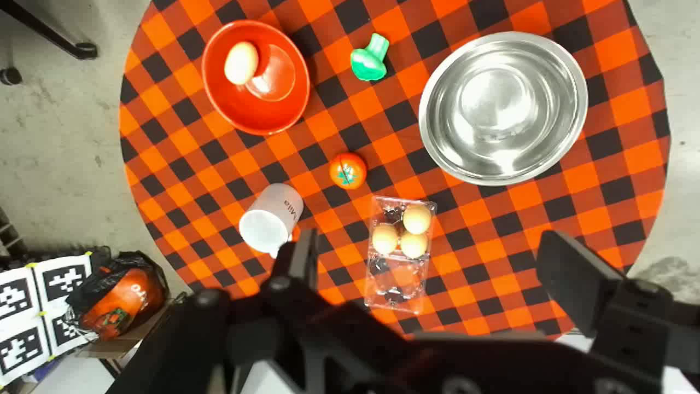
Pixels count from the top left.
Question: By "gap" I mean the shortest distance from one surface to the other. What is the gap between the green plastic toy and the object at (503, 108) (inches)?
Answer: 2.3 in

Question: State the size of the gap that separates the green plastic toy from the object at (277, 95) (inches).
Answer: 2.6 in

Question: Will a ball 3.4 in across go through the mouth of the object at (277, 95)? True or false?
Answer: true

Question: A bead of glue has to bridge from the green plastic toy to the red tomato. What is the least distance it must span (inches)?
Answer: 4.6 in

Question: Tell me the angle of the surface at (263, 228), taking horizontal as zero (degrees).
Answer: 5°

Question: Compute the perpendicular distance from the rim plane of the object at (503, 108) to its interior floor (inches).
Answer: 3.0 in

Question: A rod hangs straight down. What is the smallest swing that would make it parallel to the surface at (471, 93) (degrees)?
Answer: 88°

